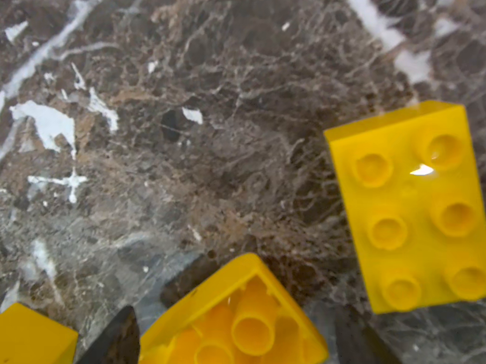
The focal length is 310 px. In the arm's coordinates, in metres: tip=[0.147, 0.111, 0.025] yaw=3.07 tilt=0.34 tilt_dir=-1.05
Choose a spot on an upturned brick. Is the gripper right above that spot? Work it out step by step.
Upturned brick: at (226, 343)
Spot straight below the gripper: (236, 322)
Gap right in the picture: about -0.003 m
Gap up in the picture: about -0.008 m
Picture right, in the arm's axes = (cos(yaw), sin(yaw)) = (cos(3.07), sin(3.07)) = (-0.997, 0.072)
Picture up, in the arm's axes = (-sin(yaw), cos(yaw)) = (-0.072, -0.997)
Move = gap right * picture right + gap up * picture up = -0.003 * (-0.997, 0.072) + (-0.008) * (-0.072, -0.997) = (0.004, 0.008) m
Target = tip + move = (0.147, 0.111) + (0.004, 0.008) = (0.151, 0.119) m
Length of the move = sqrt(0.004^2 + 0.008^2) = 0.009 m
Lined up (within 0.02 m)? 0.009 < 0.02, so yes
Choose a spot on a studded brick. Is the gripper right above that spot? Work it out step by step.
Studded brick: at (412, 207)
Spot straight below the gripper: (236, 322)
Gap right in the picture: about 0.046 m
Gap up in the picture: about 0.037 m
Picture right, in the arm's axes = (cos(yaw), sin(yaw)) = (cos(3.07), sin(3.07)) = (-0.997, 0.072)
Picture up, in the arm's axes = (-sin(yaw), cos(yaw)) = (-0.072, -0.997)
Move = gap right * picture right + gap up * picture up = 0.046 * (-0.997, 0.072) + 0.037 * (-0.072, -0.997) = (-0.049, -0.034) m
Target = tip + move = (0.147, 0.111) + (-0.049, -0.034) = (0.098, 0.077) m
Length of the move = sqrt((-0.049)^2 + (-0.034)^2) = 0.060 m
Lined up (within 0.02 m)? 0.060 >= 0.02, so no
